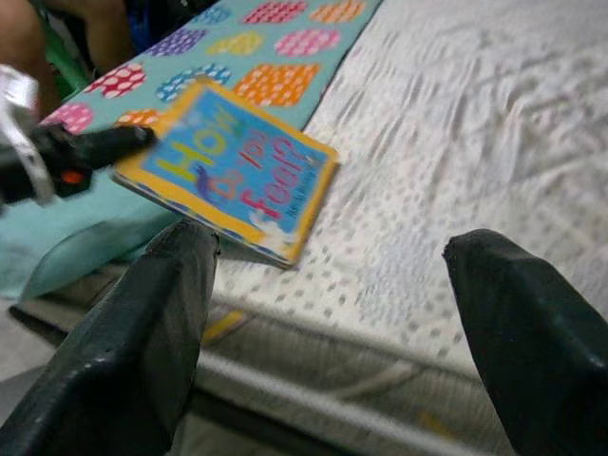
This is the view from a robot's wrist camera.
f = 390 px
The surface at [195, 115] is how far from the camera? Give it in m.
Approximately 0.405 m.
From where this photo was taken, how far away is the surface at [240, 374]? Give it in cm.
Approximately 36.7 cm.
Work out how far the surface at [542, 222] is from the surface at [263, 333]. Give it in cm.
Approximately 27.5 cm.
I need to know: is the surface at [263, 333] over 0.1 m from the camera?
Yes.
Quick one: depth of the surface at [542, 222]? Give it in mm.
Approximately 359 mm.
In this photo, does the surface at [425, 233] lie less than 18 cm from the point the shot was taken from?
No.
